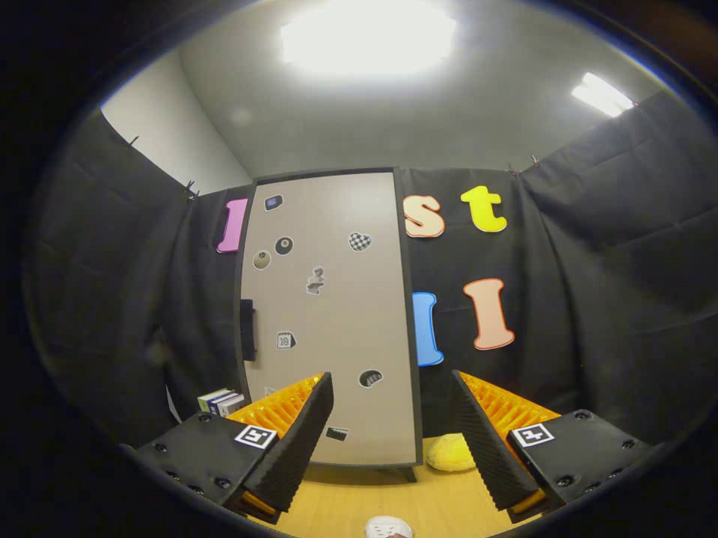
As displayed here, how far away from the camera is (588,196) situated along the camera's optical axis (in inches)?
27.28

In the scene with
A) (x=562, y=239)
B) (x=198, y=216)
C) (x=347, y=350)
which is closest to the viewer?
(x=347, y=350)

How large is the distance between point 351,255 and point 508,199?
105.7cm

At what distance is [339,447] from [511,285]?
1.055m

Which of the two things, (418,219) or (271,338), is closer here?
(271,338)

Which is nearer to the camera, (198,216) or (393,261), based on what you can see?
(393,261)

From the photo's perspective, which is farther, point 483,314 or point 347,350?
point 483,314

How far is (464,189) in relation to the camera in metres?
1.167

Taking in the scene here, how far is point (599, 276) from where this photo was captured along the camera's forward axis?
671 millimetres

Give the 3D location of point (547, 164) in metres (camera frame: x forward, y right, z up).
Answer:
(0.933, 1.003, 0.691)

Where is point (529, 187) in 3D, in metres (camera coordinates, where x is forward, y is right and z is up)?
(1.040, 0.914, 0.534)

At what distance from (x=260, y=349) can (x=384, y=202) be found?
49.5 centimetres

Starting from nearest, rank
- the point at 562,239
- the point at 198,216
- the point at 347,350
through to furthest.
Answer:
the point at 347,350 → the point at 562,239 → the point at 198,216

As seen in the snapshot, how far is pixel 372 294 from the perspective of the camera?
530 millimetres

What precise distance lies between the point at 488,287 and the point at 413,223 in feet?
1.657

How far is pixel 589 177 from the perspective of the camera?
2.193 feet

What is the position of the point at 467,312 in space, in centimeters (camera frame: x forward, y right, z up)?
(101.3, 48.4, -22.7)

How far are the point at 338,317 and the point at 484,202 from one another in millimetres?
1063

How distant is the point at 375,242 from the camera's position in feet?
1.808

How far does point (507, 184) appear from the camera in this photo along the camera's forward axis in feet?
3.646

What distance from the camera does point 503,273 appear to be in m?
1.027

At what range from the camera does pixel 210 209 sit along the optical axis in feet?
4.078

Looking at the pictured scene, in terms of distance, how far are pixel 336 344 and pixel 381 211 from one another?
36.0 cm
